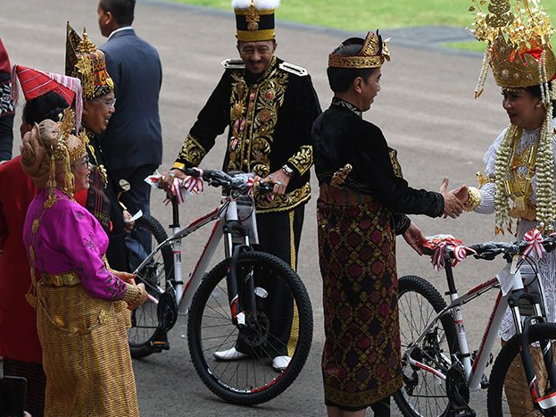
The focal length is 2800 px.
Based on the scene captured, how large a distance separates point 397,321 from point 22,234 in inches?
75.6

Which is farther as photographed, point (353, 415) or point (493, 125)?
point (493, 125)

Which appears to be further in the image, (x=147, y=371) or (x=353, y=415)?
(x=147, y=371)

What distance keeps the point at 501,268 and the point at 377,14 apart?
73.5ft

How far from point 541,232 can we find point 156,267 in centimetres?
394

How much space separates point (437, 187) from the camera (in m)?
23.9

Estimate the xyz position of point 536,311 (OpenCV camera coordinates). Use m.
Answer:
(1.17, 0.46, 12.62)

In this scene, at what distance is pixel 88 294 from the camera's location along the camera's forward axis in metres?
11.5

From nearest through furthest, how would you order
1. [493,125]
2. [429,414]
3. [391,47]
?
[429,414] < [493,125] < [391,47]

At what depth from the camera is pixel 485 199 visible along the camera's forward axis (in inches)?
538

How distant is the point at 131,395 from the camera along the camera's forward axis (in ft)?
38.5

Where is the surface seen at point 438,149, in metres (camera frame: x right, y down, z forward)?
(1.52, -0.56, 26.47)

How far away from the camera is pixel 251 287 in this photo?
14.9m

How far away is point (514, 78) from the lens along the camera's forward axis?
12896mm

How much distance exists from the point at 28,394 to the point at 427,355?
2.37 meters

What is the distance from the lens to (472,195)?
43.8ft

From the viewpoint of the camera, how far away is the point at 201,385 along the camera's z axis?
1540cm

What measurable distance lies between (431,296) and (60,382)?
9.40ft

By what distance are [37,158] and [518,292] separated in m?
2.55

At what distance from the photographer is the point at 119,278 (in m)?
11.6

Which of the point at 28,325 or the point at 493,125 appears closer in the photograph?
the point at 28,325

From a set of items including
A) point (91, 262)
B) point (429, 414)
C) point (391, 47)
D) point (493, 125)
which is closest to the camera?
point (91, 262)

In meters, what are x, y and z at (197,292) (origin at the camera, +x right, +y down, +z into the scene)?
(-0.44, 0.46, 15.19)
